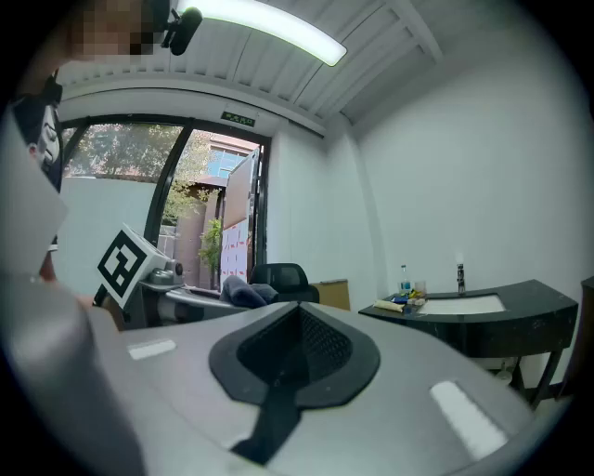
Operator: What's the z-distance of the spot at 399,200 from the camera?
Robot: Approximately 37.7 in
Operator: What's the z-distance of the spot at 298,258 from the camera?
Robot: Approximately 38.7 in
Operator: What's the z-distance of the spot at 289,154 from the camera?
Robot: Approximately 47.4 in
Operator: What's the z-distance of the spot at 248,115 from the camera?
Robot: Approximately 43.7 in
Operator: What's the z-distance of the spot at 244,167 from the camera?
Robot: Approximately 61.8 in
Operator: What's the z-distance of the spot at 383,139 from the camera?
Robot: Approximately 42.6 in
